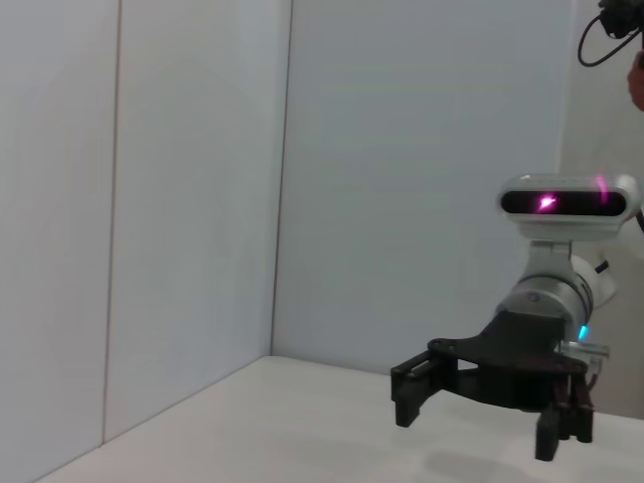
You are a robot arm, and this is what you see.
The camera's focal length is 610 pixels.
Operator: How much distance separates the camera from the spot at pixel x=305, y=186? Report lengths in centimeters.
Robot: 91.9 cm
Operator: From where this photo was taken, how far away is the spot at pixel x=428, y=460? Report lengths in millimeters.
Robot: 646 mm
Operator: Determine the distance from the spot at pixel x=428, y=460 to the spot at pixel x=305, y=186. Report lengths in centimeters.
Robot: 43.6 cm
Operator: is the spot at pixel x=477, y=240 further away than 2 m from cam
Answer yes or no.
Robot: no
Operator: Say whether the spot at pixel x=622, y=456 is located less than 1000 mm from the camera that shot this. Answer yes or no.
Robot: yes
